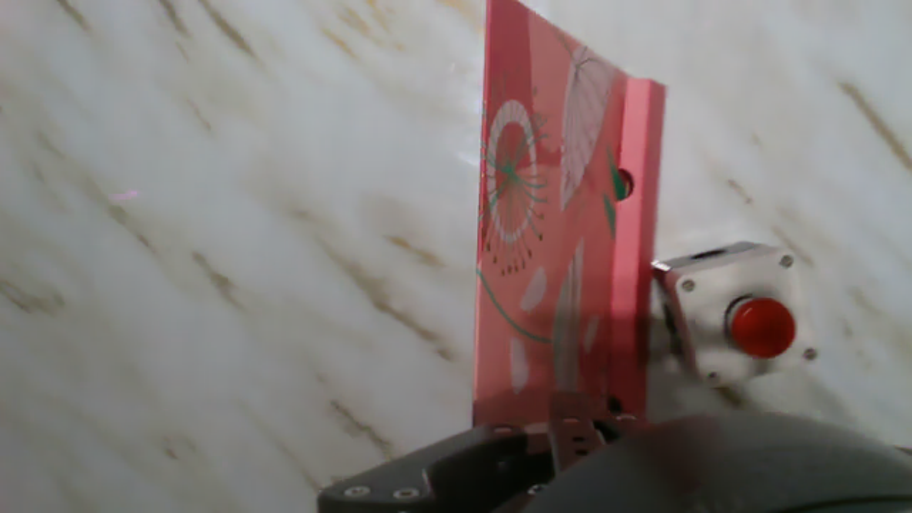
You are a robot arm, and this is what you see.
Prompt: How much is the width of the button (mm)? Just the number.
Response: 35

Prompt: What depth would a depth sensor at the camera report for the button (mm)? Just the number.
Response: 359

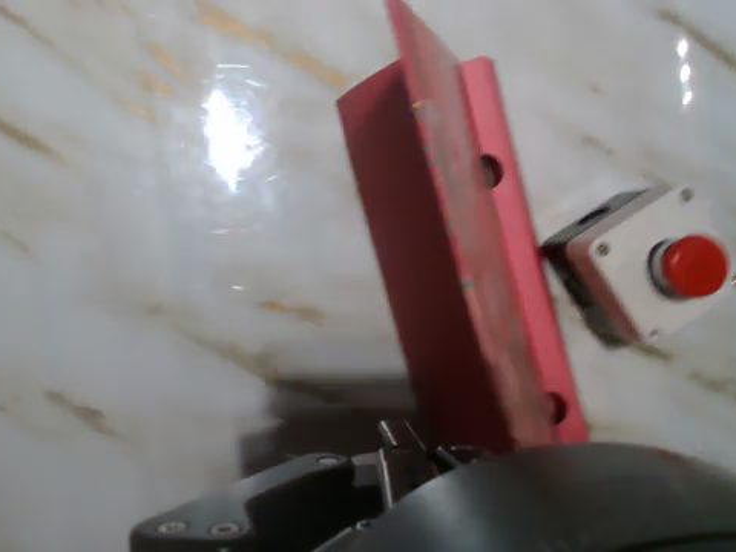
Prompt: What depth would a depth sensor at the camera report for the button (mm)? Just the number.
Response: 370

